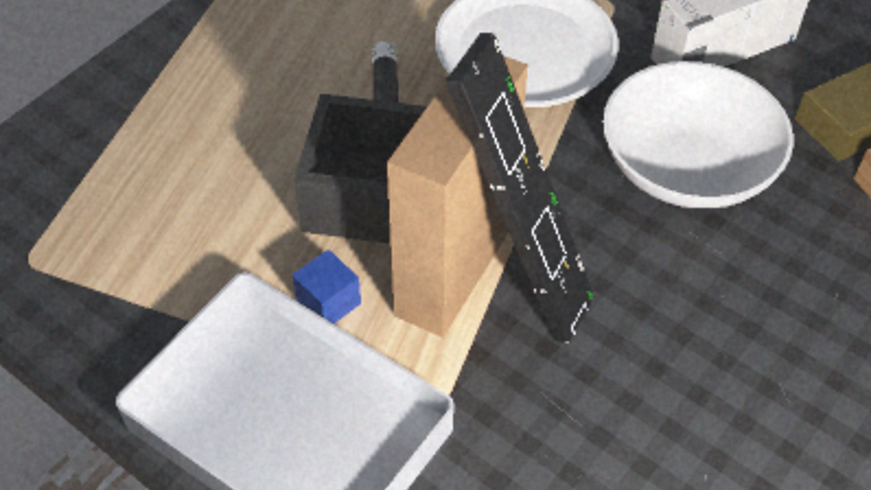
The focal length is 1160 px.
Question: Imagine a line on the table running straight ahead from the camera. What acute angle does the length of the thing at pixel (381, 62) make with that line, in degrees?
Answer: 3 degrees.

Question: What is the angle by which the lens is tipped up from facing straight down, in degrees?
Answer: 37 degrees.

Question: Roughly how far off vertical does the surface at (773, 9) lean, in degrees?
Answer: 1 degree.

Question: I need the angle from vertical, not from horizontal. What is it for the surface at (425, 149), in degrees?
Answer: 90 degrees.

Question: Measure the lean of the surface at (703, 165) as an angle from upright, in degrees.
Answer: 90 degrees.

